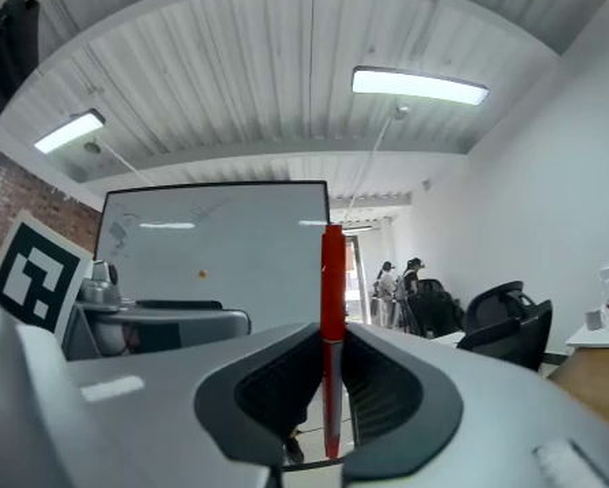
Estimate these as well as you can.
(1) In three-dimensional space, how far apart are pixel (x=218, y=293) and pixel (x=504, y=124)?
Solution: 2925 millimetres.
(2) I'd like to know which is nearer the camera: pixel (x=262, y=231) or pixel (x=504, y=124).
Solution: Pixel (x=262, y=231).
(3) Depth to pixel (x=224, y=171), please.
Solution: 2792 millimetres.
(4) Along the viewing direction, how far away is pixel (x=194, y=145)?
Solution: 2197 millimetres.
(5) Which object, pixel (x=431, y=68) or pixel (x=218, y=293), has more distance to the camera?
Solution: Pixel (x=431, y=68).
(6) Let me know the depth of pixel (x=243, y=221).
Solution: 874 millimetres.
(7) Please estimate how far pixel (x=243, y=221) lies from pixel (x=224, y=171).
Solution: 2314 millimetres.
